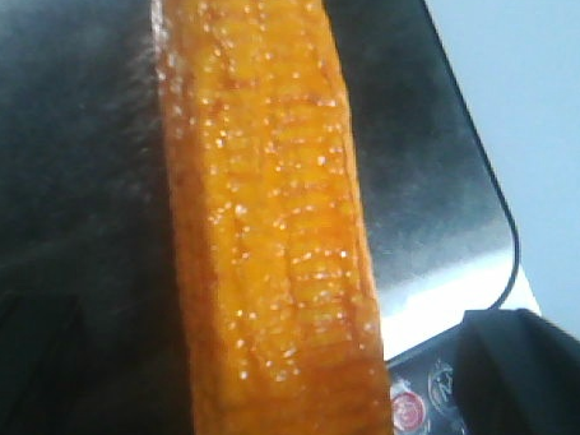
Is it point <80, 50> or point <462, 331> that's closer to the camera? point <462, 331>
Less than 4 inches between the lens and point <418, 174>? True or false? False.
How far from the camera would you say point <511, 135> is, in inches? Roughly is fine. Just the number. 9
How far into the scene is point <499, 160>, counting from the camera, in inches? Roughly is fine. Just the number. 9
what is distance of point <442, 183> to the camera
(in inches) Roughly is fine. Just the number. 7
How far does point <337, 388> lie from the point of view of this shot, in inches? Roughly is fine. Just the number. 5
